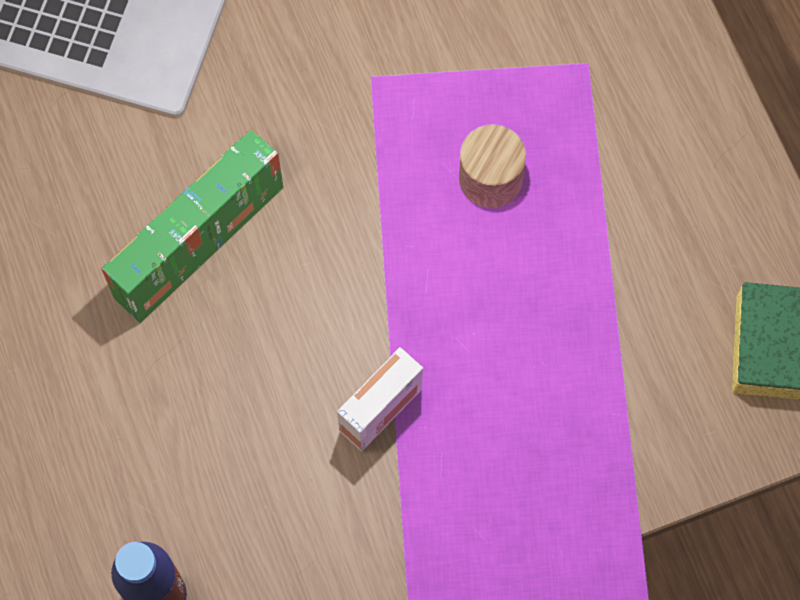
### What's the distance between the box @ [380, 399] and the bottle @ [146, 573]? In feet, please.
0.8

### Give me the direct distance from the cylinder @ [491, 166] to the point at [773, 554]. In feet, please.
3.1

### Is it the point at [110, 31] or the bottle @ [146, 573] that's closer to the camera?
bottle @ [146, 573]

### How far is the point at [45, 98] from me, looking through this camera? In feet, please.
5.9

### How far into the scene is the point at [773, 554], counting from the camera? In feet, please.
8.0

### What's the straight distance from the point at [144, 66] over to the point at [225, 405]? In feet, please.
1.1

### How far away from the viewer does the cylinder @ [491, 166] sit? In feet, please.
5.6

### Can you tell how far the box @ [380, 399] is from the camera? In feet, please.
5.3

